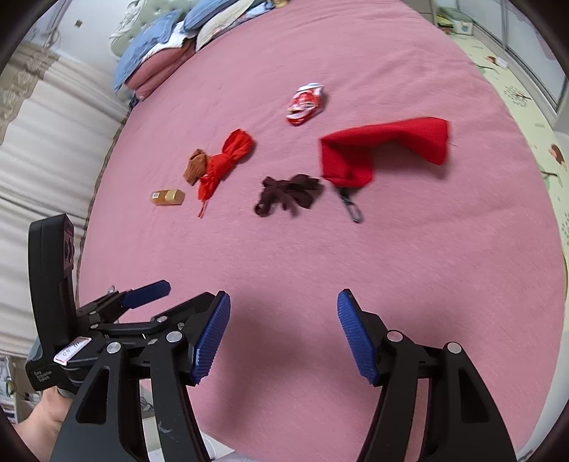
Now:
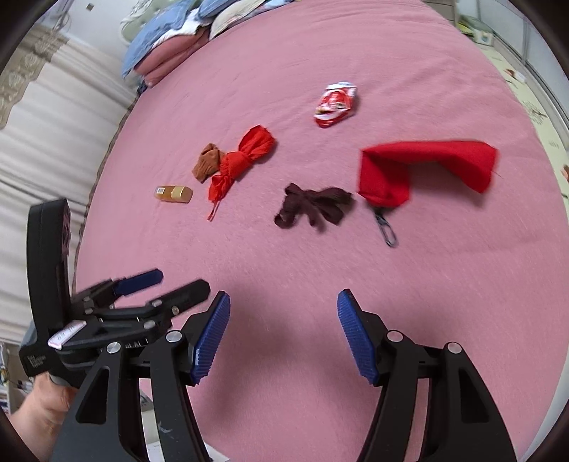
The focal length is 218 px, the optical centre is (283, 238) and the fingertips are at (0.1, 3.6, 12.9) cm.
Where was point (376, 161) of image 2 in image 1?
[335, 147]
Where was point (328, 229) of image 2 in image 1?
[300, 213]
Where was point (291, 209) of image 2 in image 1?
[267, 199]
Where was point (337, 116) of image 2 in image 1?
[306, 114]
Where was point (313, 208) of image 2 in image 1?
[286, 196]
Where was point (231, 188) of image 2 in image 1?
[217, 187]
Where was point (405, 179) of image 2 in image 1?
[368, 162]
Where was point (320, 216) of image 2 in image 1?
[293, 203]
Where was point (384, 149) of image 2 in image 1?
[339, 135]
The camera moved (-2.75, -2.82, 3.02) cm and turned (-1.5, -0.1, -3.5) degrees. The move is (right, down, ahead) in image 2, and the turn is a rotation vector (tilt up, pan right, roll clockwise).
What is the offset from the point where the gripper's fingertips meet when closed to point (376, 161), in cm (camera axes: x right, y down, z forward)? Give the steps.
In image 1: (335, 147)
Lens distortion: too large to triangulate
Estimated depth ≈ 18.8 cm
Right of the camera ≈ 9.0 cm
Down from the camera ≈ -7.5 cm
Offset = (right, down, depth) − fingertips = (9.0, -7.5, 18.8) − (0.1, 3.6, 12.9) = (8.9, -11.1, 5.9) cm
Between the fingers? no
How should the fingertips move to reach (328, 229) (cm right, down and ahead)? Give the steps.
In image 1: (300, 213)
Lens distortion: small
Corrected for the turn = (300, 213) rotated by (1.5, 0.1, 3.5) degrees = (302, 208)
Shift in x = 302 − 328 = -26 px
Pixels from centre = 302 − 283 = 19 px
Depth = (focal length × move right − pixels from centre × move ahead) / shift = (218 × (-2.75) − 19 × 3.02) / (-26) = (-599.5 − 57.38) / (-26) = -656.88 / (-26) = 25.3 cm
Right of the camera = (x − centre x) × depth / focal length = (328 − 283) × 25.3 / 218 = 5.2 cm
Down from the camera = (y − centre y) × depth / focal length = (229 − 238) × 25.3 / 218 = -1.0 cm
Offset = (right, down, depth) − fingertips = (5.2, -1.0, 25.3) − (0.1, 3.6, 12.9) = (5.1, -4.6, 12.4) cm
Between the fingers? no
